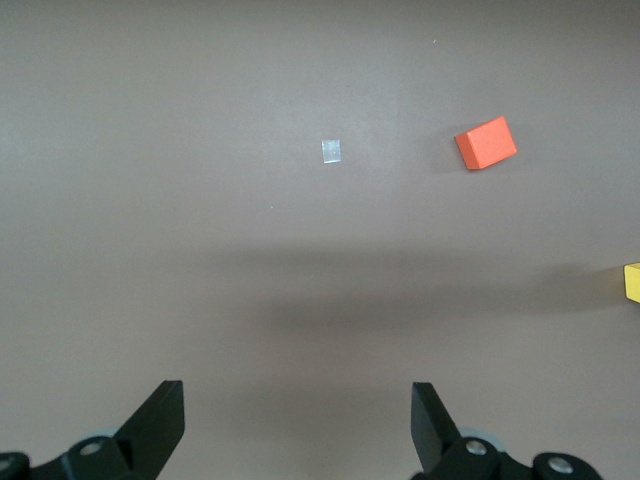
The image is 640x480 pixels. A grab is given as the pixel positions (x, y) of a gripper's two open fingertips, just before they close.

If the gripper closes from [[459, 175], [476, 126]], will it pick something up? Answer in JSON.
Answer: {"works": false, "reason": "finger_hits_object"}

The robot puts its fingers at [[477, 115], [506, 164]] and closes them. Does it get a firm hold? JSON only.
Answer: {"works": true}

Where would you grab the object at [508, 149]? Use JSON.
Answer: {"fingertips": [[477, 178], [487, 110]]}

